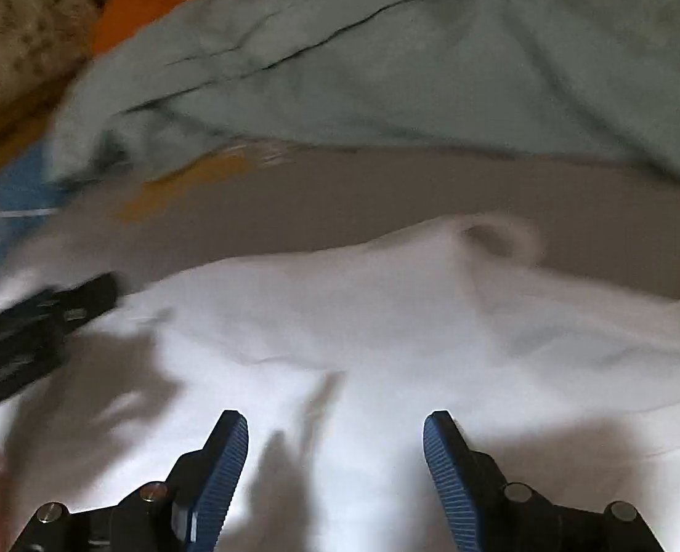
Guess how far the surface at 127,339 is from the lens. 18.4 centimetres, roughly.
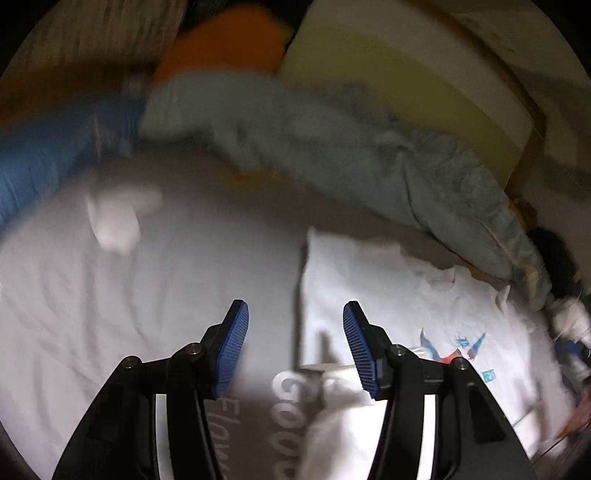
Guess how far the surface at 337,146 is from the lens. 51.3 centimetres, roughly.
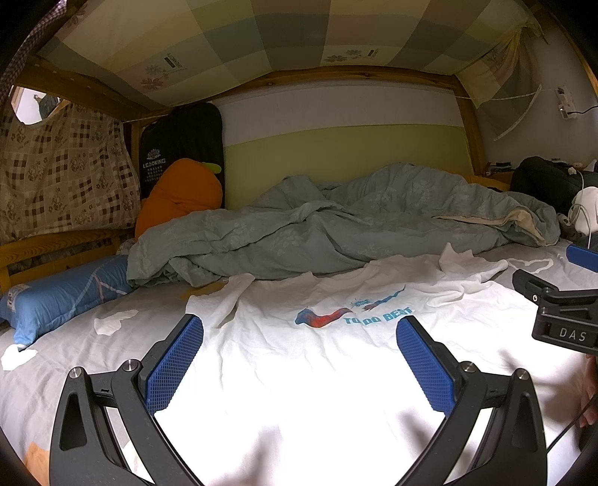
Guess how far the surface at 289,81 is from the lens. 96.2 centimetres, roughly.
